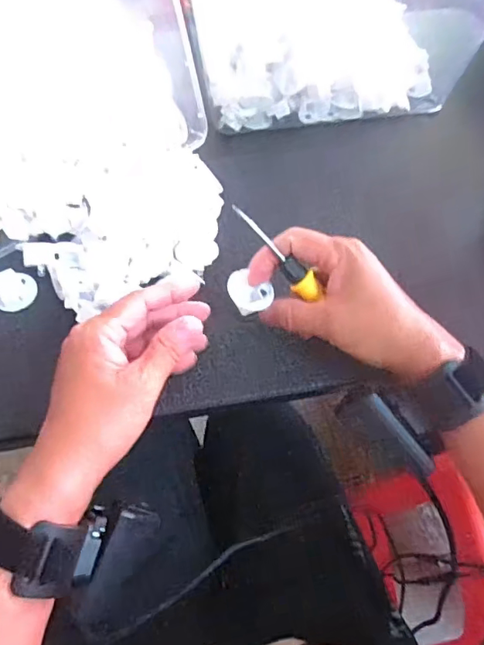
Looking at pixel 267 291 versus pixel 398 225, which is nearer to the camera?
pixel 267 291

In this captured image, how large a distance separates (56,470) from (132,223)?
0.739ft

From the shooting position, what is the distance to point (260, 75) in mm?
494

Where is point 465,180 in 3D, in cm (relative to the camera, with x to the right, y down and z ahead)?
(29.5, -18.7, 65.9)

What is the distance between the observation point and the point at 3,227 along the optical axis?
15.71 inches

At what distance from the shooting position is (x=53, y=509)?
0.26 m

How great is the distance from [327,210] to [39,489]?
2.173ft

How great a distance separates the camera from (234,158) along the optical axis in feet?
2.78

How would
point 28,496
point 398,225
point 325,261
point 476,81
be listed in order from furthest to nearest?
point 398,225, point 476,81, point 325,261, point 28,496

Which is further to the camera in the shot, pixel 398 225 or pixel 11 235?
pixel 398 225

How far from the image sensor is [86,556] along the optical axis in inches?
11.26

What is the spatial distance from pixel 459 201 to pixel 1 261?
0.56 m

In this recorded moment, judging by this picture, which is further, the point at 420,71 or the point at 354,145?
the point at 354,145

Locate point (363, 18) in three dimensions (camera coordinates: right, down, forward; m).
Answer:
(0.131, -0.327, 0.539)

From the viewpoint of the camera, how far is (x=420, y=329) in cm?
31.0

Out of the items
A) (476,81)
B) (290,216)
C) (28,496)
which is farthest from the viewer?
(290,216)

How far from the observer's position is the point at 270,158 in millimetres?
832

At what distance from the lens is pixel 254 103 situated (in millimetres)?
496

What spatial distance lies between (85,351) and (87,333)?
0.01 meters

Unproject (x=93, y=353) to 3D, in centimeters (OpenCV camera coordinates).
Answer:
(-8.7, 1.8, 29.3)

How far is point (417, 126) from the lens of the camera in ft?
2.29

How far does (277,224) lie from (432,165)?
27.2 cm

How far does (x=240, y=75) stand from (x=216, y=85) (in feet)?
0.09
